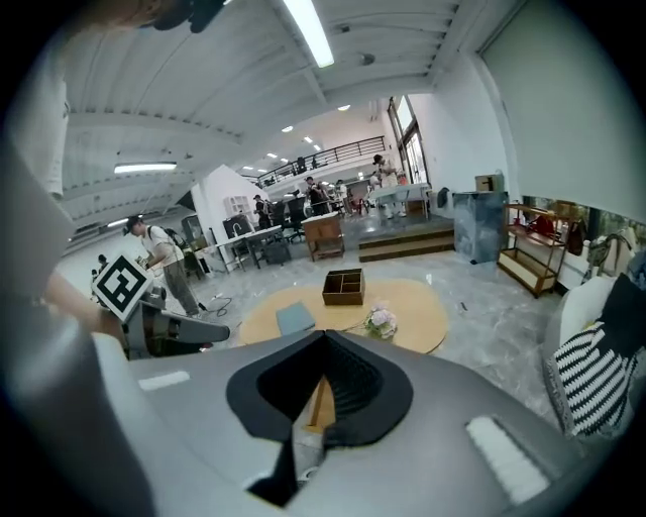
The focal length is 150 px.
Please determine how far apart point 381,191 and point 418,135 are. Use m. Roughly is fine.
2.4m
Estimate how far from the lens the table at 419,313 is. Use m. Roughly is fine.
0.5m
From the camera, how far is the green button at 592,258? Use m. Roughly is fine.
not in the image
